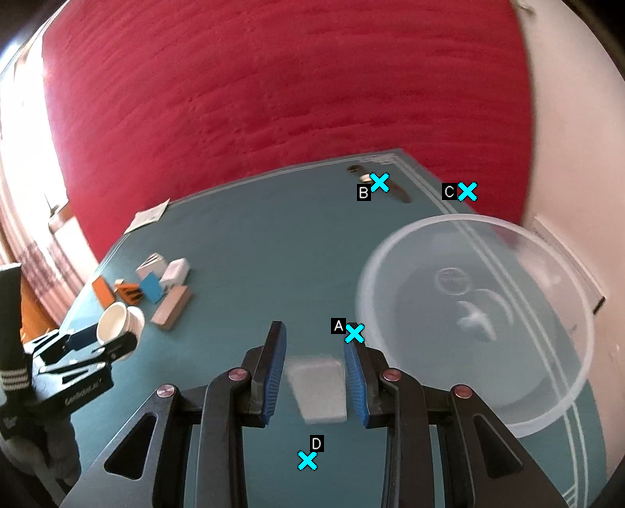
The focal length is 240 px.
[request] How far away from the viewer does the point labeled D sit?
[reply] 4.6 inches.
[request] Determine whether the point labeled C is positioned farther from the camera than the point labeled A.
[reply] Yes.
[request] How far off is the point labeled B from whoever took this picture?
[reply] 15.9 inches.
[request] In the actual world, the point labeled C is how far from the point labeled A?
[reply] 27.0 inches.
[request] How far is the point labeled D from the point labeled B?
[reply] 16.0 inches.
